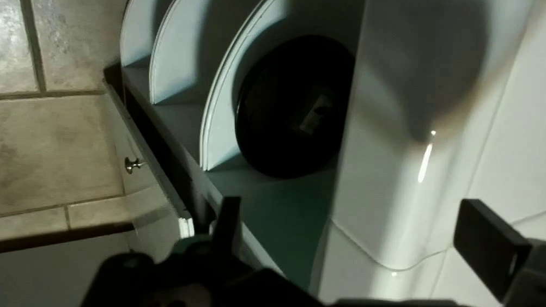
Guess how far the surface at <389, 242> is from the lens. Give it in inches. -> 8.8in
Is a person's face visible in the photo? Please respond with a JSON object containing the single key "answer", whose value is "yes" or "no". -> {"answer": "no"}
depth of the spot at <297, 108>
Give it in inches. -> 20.0in
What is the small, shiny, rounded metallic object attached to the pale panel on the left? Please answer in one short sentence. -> It is a knob used as a handle.
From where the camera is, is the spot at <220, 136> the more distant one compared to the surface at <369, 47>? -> Yes
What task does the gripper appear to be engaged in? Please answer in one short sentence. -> The gripper appears to be reaching toward an open storage space, possibly to place or retrieve an item.
